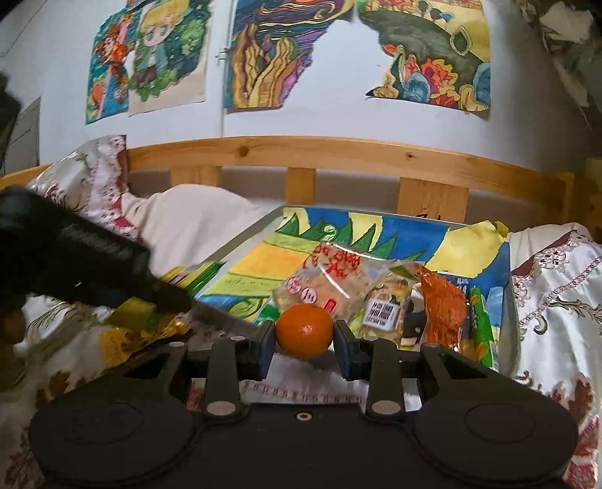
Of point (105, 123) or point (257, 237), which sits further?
point (105, 123)

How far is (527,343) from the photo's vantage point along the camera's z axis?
0.191m

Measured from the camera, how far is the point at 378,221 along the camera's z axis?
16.01 inches

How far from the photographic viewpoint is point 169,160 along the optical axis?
51.7 cm

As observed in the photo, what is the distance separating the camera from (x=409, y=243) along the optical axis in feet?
1.230

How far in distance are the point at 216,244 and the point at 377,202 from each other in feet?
0.910

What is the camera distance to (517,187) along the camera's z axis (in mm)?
365

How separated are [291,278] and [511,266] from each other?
271 mm

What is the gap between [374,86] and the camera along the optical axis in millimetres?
434

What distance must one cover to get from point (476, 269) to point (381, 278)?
14.1 cm

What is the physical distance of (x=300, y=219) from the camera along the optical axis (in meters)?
0.465

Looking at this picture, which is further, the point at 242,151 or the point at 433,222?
the point at 242,151

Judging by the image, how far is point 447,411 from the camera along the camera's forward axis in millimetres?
50

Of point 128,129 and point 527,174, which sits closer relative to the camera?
point 527,174

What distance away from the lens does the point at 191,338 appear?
0.885ft

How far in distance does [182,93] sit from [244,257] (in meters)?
0.437

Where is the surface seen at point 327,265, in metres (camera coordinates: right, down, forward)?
(0.021, 0.005, 0.262)

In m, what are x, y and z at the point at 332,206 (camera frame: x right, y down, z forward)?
(0.049, -0.092, 0.481)

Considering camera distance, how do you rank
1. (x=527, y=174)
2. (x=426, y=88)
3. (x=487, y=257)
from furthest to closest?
(x=426, y=88) > (x=527, y=174) > (x=487, y=257)

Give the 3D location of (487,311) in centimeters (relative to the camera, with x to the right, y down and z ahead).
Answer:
(17.0, 4.9, 21.9)

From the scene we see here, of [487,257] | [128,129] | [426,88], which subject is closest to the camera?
[487,257]

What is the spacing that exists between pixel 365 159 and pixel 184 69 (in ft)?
1.552

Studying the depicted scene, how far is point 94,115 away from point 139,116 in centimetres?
24.2
